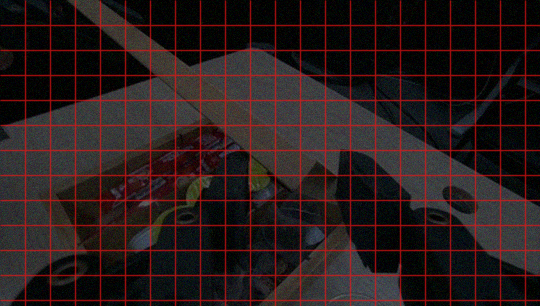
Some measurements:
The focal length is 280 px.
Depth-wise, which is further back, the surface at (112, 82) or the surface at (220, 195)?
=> In this photo, of the surface at (112, 82) and the surface at (220, 195), the more distant one is the surface at (112, 82).
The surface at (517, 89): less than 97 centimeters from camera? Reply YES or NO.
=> NO
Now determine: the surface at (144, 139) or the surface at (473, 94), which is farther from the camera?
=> Of the surface at (144, 139) and the surface at (473, 94), the one sitting further away is the surface at (473, 94).
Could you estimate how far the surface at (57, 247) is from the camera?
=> From the lens, the surface at (57, 247) is about 30.3 centimeters away.
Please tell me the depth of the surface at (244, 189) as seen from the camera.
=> Relative to the camera, the surface at (244, 189) sits at a depth of 8.5 centimeters.
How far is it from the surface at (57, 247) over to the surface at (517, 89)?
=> The actual distance between the surface at (57, 247) and the surface at (517, 89) is close to 226.6 centimeters.
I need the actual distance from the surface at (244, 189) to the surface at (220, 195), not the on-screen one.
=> Taking depth into account, the surface at (244, 189) and the surface at (220, 195) are 1.4 centimeters apart.
